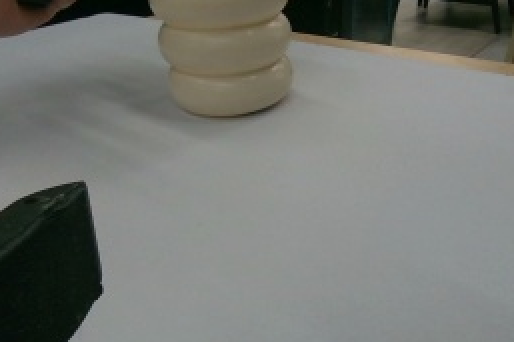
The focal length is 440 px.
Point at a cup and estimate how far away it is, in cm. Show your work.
Pixel: (227, 55)
Edge pixels: (159, 40), (289, 40)
Apparent span = 289 - 159 = 130 px
True span ~ 9.6 cm
Distance from the camera = focal length * true span / apparent span = 440 * 9.6 / 130 = 32.5 cm
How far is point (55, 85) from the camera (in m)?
0.422
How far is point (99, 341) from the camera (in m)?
0.171
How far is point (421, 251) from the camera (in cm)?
20.3
